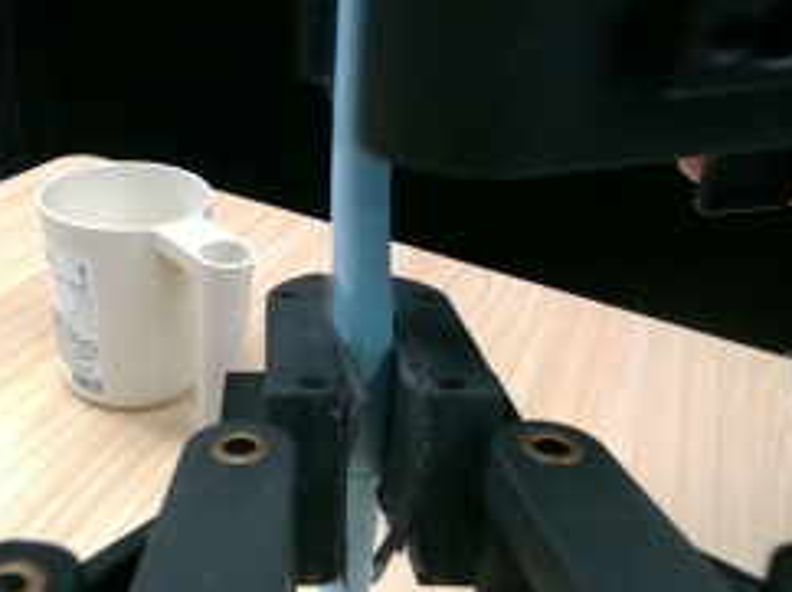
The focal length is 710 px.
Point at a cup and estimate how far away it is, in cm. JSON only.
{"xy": [152, 266], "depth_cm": 28.9}
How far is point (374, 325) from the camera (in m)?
0.089
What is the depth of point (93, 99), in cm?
119.3
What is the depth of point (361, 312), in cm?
8.9
